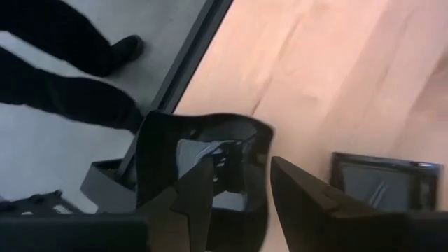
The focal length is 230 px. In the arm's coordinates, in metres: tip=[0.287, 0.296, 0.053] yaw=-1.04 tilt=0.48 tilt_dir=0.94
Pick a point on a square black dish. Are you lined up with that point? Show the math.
Square black dish: pixel (234, 172)
Spot straight below the gripper: (250, 161)
Error right in the picture ≈ -0.010 m
Error up in the picture ≈ -0.008 m
Picture right, in the arm's axes = (cos(yaw), sin(yaw)) = (cos(-1.04), sin(-1.04)) = (0.506, -0.862)
Picture up, in the arm's axes = (-sin(yaw), cos(yaw)) = (0.862, 0.506)
Move = error right × picture right + error up × picture up = -0.010 × (0.506, -0.862) + (-0.008) × (0.862, 0.506) = (-0.012, 0.005) m
New position = tip + move = (0.287, 0.296) + (-0.012, 0.005) = (0.275, 0.301) m
Length of the move = √((-0.012)² + 0.005²) = 0.013 m
Lined up (within 0.02 m)? 0.013 < 0.02, so yes
